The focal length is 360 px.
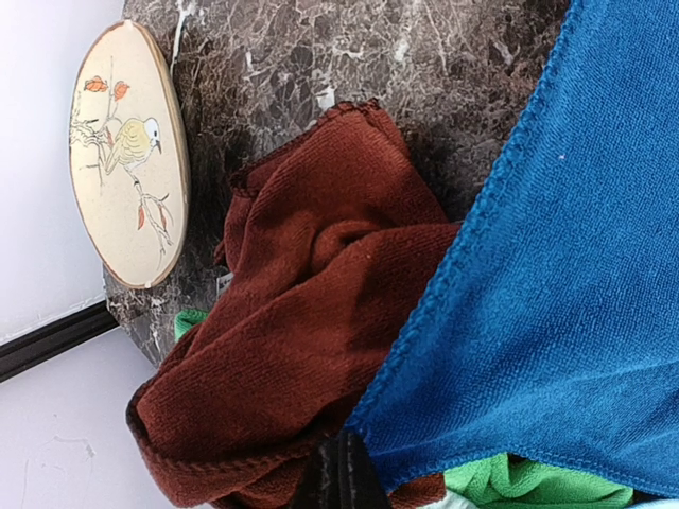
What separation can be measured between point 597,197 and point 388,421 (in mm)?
91

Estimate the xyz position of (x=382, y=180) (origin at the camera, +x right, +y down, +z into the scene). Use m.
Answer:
(0.018, -0.026, 0.125)

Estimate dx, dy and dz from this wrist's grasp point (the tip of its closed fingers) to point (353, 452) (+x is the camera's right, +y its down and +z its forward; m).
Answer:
(0.003, -0.007, -0.013)

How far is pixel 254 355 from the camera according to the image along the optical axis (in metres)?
0.11

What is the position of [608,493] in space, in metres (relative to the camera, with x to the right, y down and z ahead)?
(0.130, 0.111, 0.109)

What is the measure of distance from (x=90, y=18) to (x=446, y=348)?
1.192ft

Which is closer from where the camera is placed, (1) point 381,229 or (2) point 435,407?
(2) point 435,407

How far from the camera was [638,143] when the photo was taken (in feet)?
0.25

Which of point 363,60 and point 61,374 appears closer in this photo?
point 363,60

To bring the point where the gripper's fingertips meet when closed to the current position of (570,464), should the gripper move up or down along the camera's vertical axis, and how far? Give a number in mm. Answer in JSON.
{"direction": "down", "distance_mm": 31}

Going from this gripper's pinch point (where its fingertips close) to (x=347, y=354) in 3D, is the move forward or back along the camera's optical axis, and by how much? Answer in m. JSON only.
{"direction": "forward", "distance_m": 0.021}

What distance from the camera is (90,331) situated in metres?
0.39

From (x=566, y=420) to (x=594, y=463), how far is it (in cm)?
3.3

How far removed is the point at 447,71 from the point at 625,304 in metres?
0.10

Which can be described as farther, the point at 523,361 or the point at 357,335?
the point at 357,335

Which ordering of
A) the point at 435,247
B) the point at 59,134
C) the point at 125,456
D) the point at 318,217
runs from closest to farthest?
the point at 435,247 < the point at 318,217 < the point at 59,134 < the point at 125,456

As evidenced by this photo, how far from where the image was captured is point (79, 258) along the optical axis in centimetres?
36.0

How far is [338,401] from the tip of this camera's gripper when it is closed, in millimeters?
22

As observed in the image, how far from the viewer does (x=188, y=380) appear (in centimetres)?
10.9

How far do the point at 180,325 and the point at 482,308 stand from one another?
19.7cm

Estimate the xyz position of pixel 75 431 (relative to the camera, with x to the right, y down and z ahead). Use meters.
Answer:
(-0.274, 0.189, 0.293)

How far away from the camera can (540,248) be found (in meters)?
0.10

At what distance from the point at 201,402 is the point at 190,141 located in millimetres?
163

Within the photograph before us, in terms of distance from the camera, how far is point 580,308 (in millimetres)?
89

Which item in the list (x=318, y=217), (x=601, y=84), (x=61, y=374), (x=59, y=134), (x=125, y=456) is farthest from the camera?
(x=61, y=374)

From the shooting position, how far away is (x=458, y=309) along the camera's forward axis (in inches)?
3.97

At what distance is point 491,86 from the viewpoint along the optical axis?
11.2 centimetres
